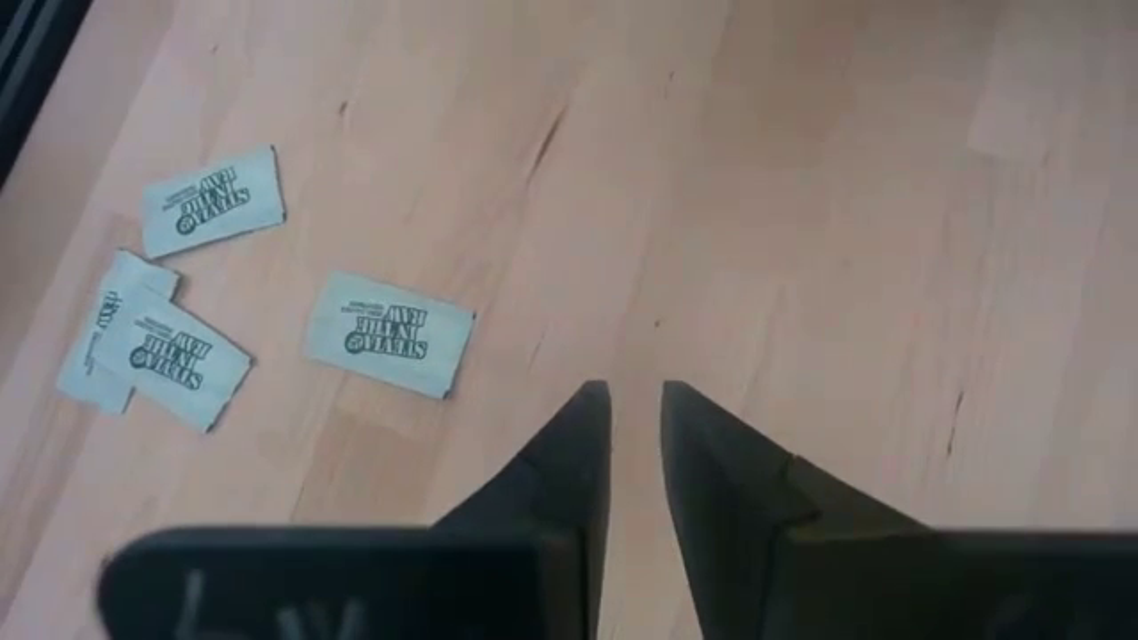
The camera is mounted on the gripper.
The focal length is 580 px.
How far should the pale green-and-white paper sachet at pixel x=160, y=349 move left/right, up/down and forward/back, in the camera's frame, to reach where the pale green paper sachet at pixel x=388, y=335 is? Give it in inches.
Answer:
4 inches right, 0 inches up, 0 inches back
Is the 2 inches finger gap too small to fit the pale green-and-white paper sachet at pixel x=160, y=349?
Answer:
no
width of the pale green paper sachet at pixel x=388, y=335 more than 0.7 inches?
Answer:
yes
